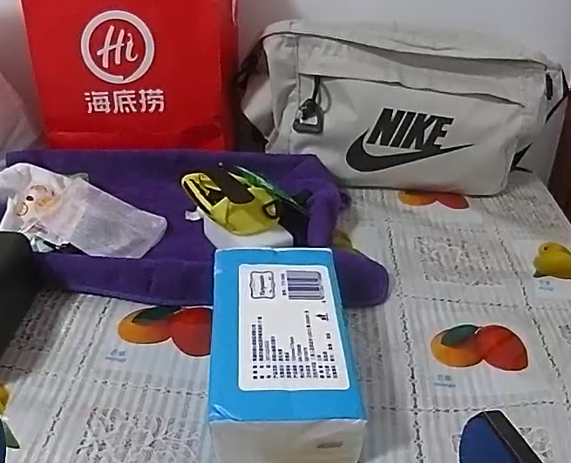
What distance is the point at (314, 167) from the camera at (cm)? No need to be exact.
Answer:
56 cm
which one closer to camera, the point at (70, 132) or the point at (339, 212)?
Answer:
The point at (339, 212)
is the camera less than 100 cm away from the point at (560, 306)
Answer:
Yes
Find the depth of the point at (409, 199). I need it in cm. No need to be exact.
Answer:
60 cm
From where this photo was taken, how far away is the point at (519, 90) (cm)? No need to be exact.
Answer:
57 cm
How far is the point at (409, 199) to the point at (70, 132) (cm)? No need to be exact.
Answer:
41 cm
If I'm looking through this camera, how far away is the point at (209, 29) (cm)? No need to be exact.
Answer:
53 cm
